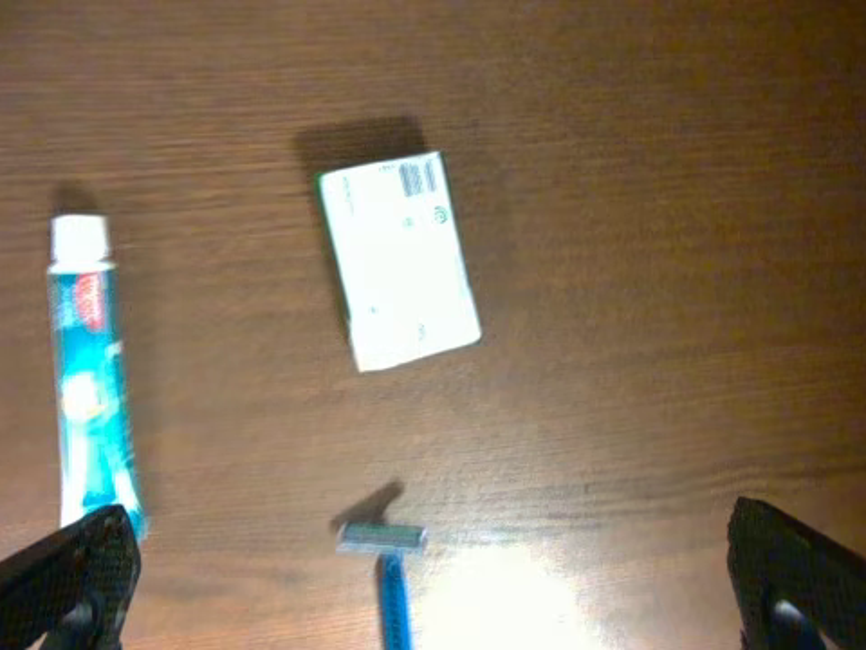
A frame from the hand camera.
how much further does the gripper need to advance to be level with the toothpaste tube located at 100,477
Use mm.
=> 131 millimeters from the fingertips.
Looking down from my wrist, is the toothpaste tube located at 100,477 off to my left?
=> yes
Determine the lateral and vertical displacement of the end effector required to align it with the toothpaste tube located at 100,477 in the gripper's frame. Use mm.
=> Move 139 millimeters left and 96 millimeters down.
